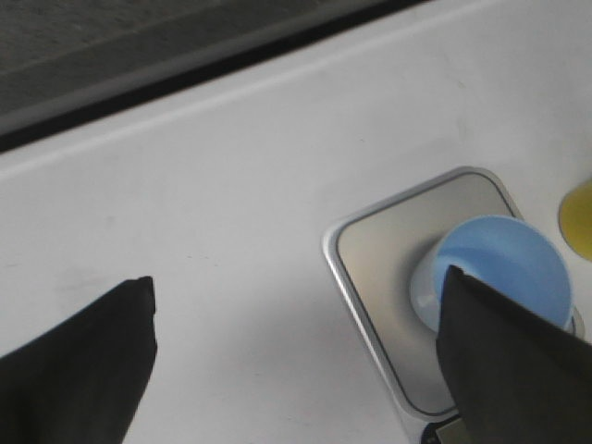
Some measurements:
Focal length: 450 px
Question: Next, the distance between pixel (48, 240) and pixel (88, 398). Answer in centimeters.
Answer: approximately 31.8 centimeters

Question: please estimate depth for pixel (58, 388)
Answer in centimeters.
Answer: approximately 6.9 centimeters

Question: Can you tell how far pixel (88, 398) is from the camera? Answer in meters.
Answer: approximately 0.078 meters

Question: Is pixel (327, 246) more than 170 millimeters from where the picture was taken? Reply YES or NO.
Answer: YES

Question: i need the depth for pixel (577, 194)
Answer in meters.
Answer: approximately 0.363 meters

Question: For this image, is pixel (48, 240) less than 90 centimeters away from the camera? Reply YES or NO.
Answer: YES

